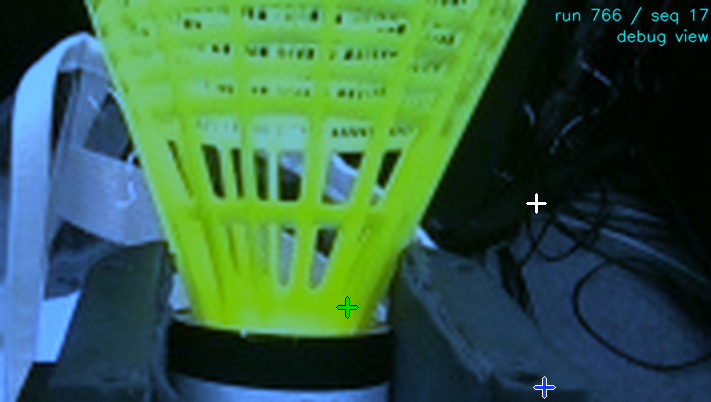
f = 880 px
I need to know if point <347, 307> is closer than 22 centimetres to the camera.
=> yes
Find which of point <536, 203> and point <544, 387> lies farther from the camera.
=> point <536, 203>
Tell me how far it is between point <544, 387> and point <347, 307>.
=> approximately 3 centimetres
